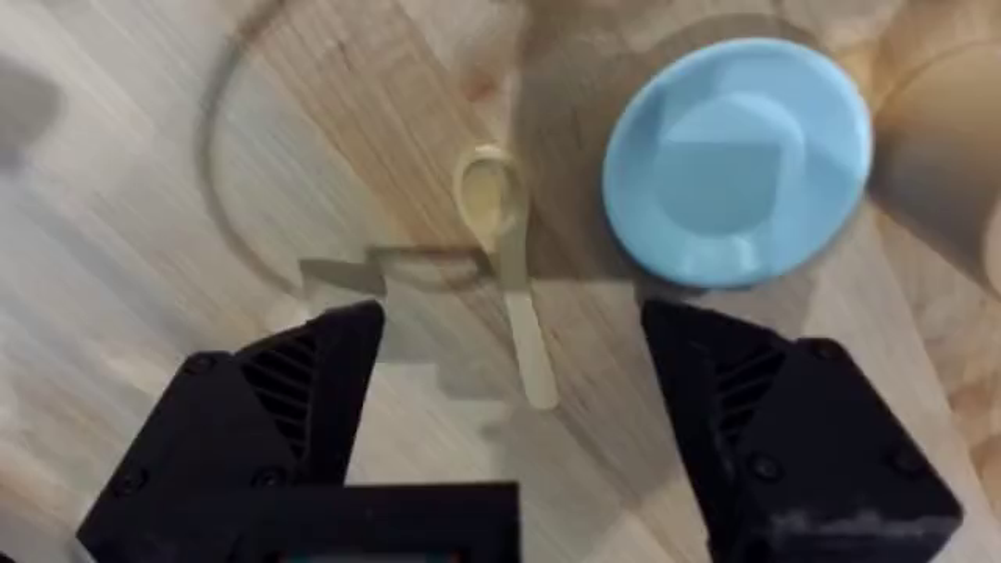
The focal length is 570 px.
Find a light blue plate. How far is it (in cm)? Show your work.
Location: (739, 158)
Endpoints: (604, 163), (870, 163)
Size in the image = 870 - 604 = 266 px
Actual size: about 7.9 cm
Depth = focal length * actual size / size in the image = 570 * 7.9 / 266 = 16.9 cm
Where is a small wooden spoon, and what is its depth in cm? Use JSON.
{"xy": [491, 197], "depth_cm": 19.5}
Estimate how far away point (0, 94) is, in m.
0.187
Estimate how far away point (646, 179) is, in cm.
18.4
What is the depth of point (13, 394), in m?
0.253
